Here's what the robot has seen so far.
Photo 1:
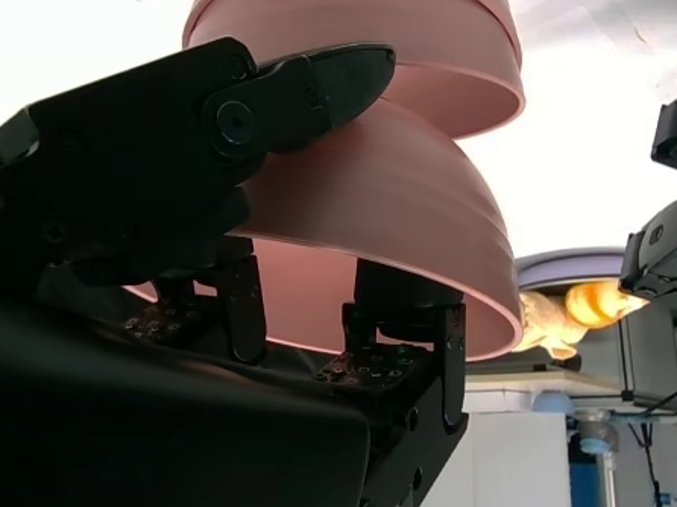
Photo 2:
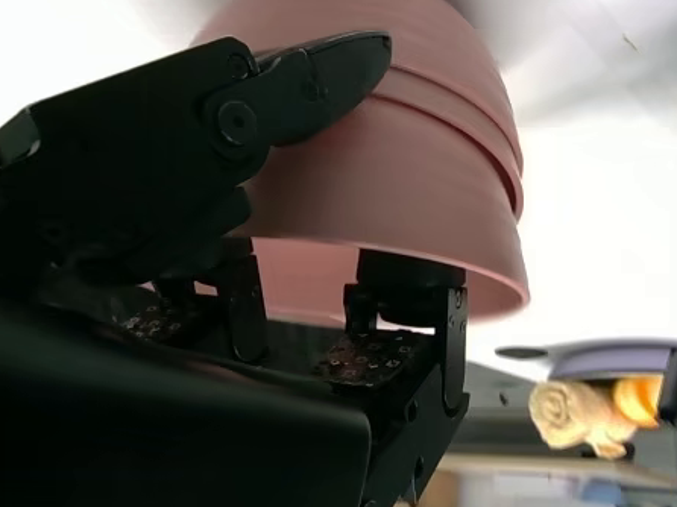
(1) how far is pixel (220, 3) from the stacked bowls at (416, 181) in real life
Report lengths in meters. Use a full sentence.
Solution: Between the stacked bowls at (416, 181) and pixel (220, 3), the distance is 0.143 m.
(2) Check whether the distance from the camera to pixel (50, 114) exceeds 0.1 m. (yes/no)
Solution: no
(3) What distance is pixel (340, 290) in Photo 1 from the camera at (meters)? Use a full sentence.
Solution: The range from the camera to pixel (340, 290) in Photo 1 is 0.233 m.
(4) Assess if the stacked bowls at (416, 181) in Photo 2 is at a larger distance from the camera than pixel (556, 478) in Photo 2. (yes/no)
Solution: no
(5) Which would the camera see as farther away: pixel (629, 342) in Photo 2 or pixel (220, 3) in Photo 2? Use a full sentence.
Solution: Between pixel (629, 342) in Photo 2 and pixel (220, 3) in Photo 2, the one lying at greater depth is pixel (629, 342) in Photo 2.
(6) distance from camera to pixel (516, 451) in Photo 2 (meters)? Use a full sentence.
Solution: Pixel (516, 451) in Photo 2 sits 1.605 m from the camera.
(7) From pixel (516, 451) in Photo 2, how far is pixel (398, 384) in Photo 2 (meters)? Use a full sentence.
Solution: The segment joining pixel (516, 451) in Photo 2 and pixel (398, 384) in Photo 2 has a length of 1.641 m.
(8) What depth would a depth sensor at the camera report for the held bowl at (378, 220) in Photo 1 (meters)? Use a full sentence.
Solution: From where the picture was taken, the held bowl at (378, 220) in Photo 1 is about 0.120 m away.
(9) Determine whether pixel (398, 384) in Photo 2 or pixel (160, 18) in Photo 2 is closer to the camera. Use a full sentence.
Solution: Out of pixel (398, 384) in Photo 2 and pixel (160, 18) in Photo 2, closest to the camera is pixel (398, 384) in Photo 2.
